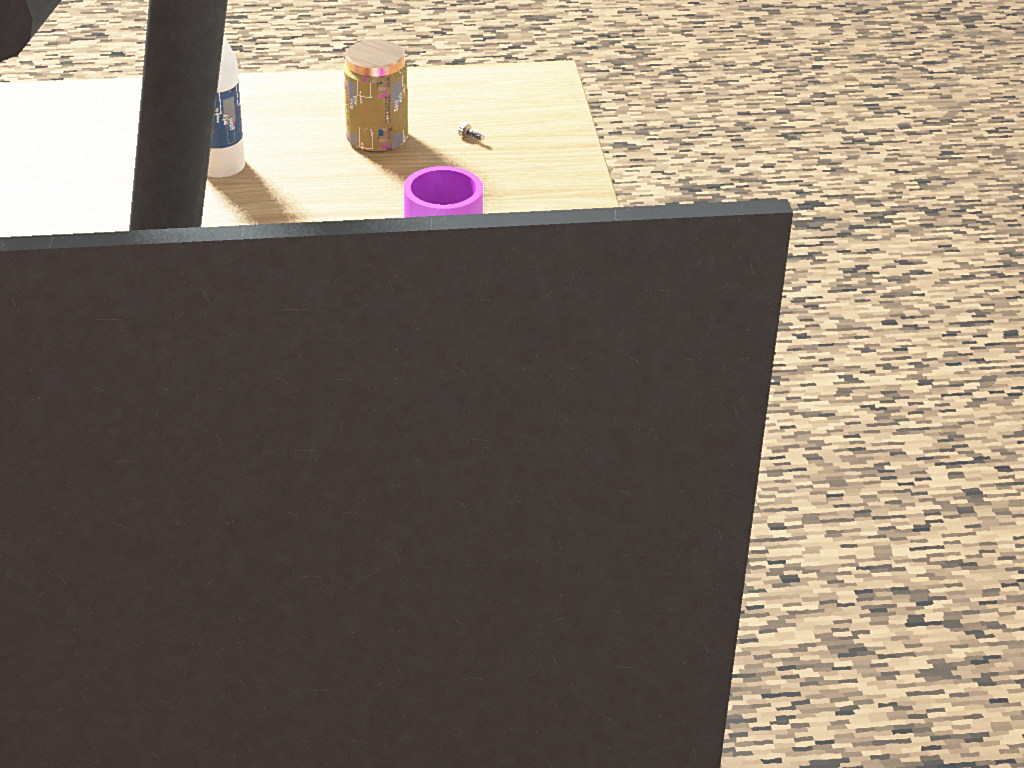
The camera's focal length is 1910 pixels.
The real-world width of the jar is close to 8 centimetres.
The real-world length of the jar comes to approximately 14 centimetres.
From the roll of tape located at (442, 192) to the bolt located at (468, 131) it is 15 centimetres.
